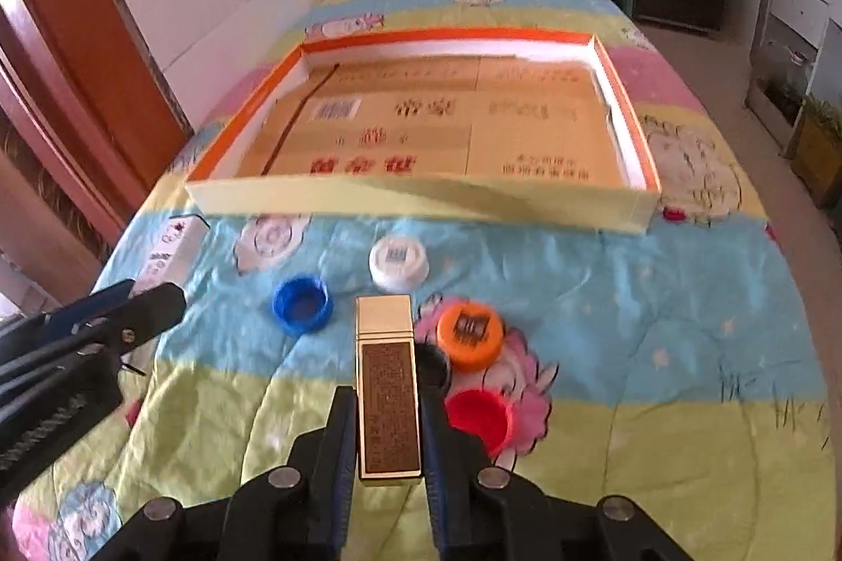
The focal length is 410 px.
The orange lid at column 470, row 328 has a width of 3 centimetres.
